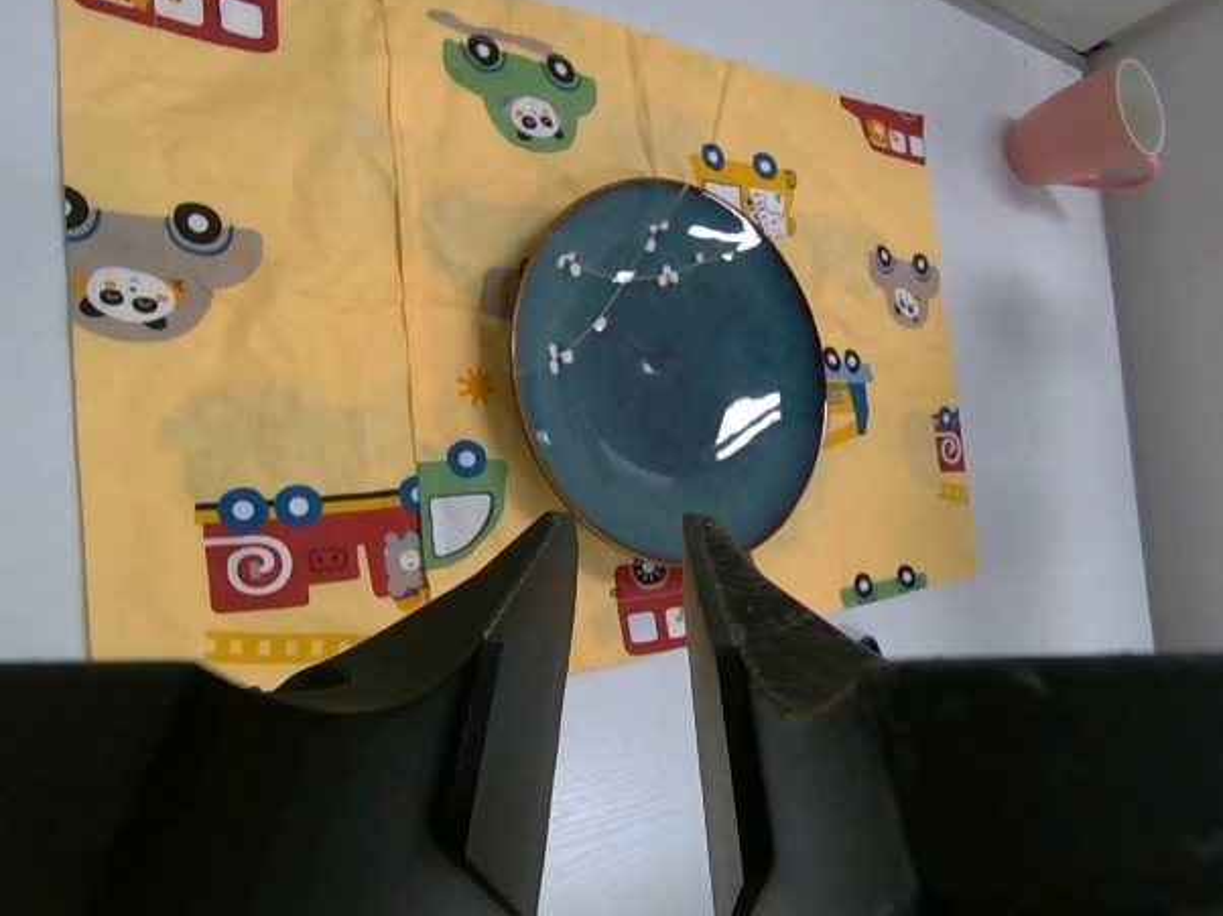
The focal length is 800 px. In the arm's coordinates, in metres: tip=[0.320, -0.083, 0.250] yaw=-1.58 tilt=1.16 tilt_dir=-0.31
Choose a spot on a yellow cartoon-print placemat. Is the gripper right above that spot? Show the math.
Yellow cartoon-print placemat: pixel (328, 143)
Spot straight below the gripper: (331, 559)
Gap right in the picture ≈ -0.016 m
Gap up in the picture ≈ 0.188 m
Picture right, in the arm's axes = (cos(yaw), sin(yaw)) = (cos(-1.58), sin(-1.58)) = (-0.009, -1.000)
Picture up, in the arm's axes = (-sin(yaw), cos(yaw)) = (1.000, -0.009)
Move = gap right * picture right + gap up * picture up = -0.016 * (-0.009, -1.000) + 0.188 * (1.000, -0.009) = (0.188, 0.014) m
Target = tip + move = (0.320, -0.083) + (0.188, 0.014) = (0.508, -0.069) m
Length of the move = sqrt(0.188^2 + 0.014^2) = 0.189 m
Lined up (within 0.02 m)? 0.189 >= 0.02, so no
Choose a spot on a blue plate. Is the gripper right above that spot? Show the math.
Blue plate: pixel (671, 376)
Spot straight below the gripper: (331, 559)
Gap right in the picture ≈ 0.175 m
Gap up in the picture ≈ 0.105 m
Picture right, in the arm's axes = (cos(yaw), sin(yaw)) = (cos(-1.58), sin(-1.58)) = (-0.009, -1.000)
Picture up, in the arm's axes = (-sin(yaw), cos(yaw)) = (1.000, -0.009)
Move = gap right * picture right + gap up * picture up = 0.175 * (-0.009, -1.000) + 0.105 * (1.000, -0.009) = (0.103, -0.176) m
Target = tip + move = (0.320, -0.083) + (0.103, -0.176) = (0.423, -0.259) m
Length of the move = sqrt(0.103^2 + (-0.176)^2) = 0.204 m
Lined up (within 0.02 m)? 0.204 >= 0.02, so no
